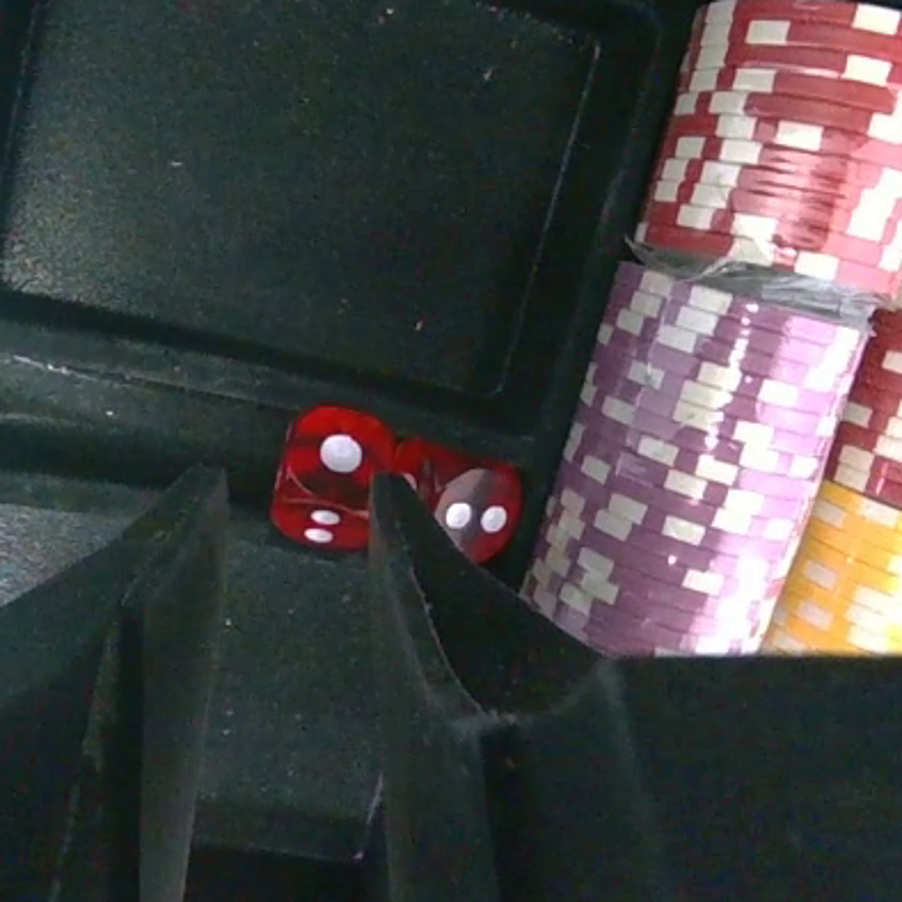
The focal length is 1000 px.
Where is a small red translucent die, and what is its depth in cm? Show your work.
Position in the image: (342, 438)
Edge pixels: (314, 545), (350, 411)
Size in pixels = √((350 - 314)² + (545 - 411)²) = 139 px
Real size ≈ 2.3 cm
Distance = focal length · real size / size in pixels = 1000 · 2.3 / 139 = 16.5 cm
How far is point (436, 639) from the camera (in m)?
0.08
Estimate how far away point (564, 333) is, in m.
0.16
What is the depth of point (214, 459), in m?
0.17
